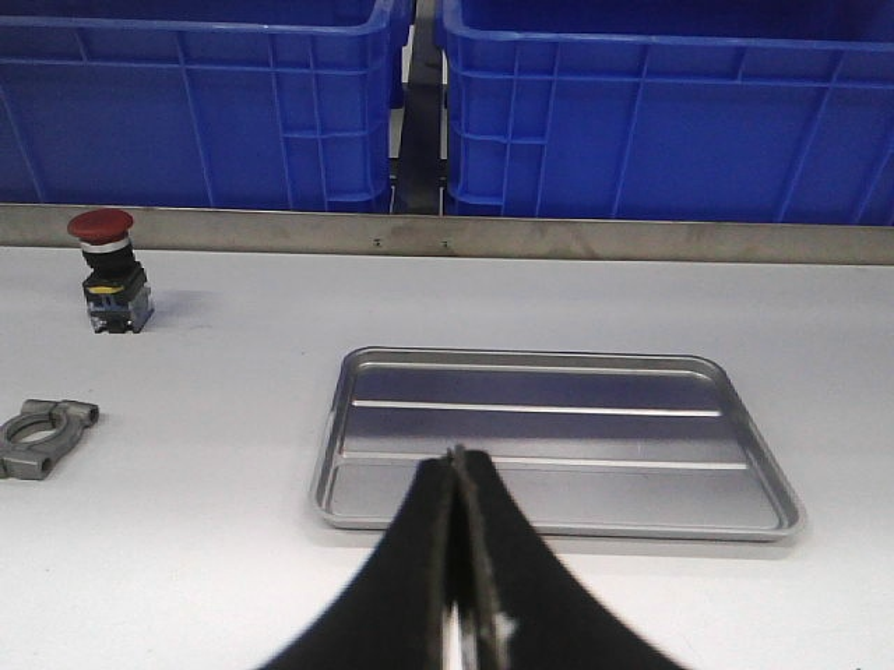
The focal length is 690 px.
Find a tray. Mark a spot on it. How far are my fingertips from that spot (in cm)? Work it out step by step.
Where the fingertips would meet: at (460, 507), depth ~ 11.7 cm
Tray: at (559, 496), depth ~ 34.5 cm
Forward = object depth - fingertip depth = 34.5 - 11.7 = 22.8 cm
Right of the fingertips ~ 5.5 cm
Down from the fingertips ~ 5.7 cm
Distance = sqrt(forward**2 + right**2 + down**2) = sqrt(22.8**2 + 5.5**2 + 5.7**2) = 24.1 cm
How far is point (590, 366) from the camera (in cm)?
43.9
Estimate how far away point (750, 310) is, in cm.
51.6
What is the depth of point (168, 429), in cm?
38.5
